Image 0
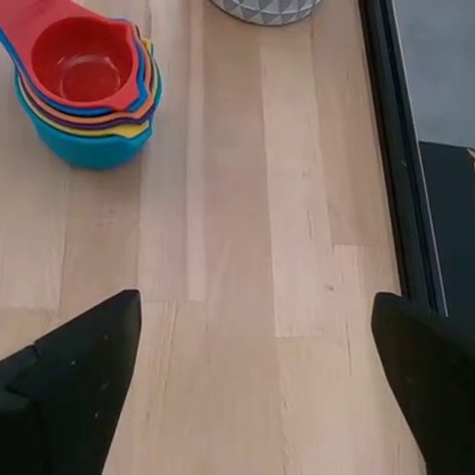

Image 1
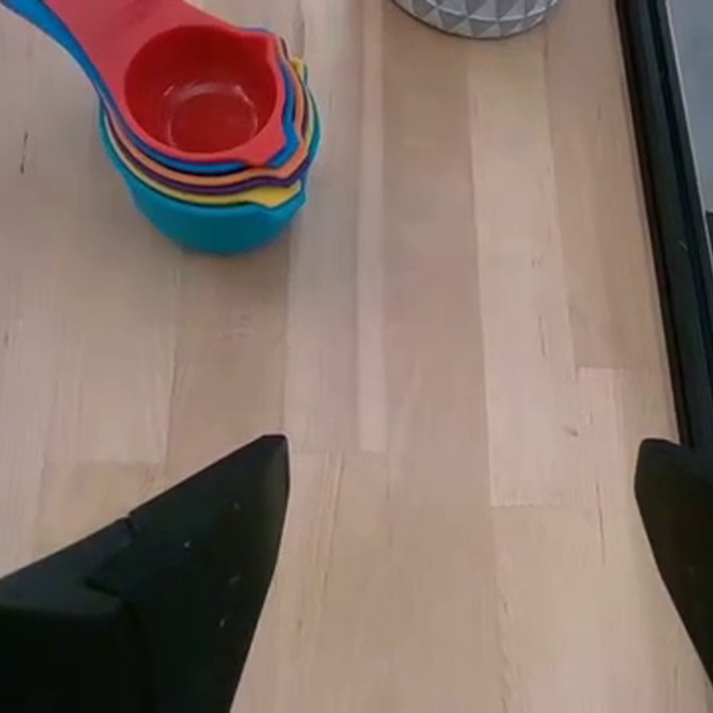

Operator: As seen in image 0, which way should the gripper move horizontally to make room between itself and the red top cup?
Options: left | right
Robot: right
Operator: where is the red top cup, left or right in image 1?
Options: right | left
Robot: left
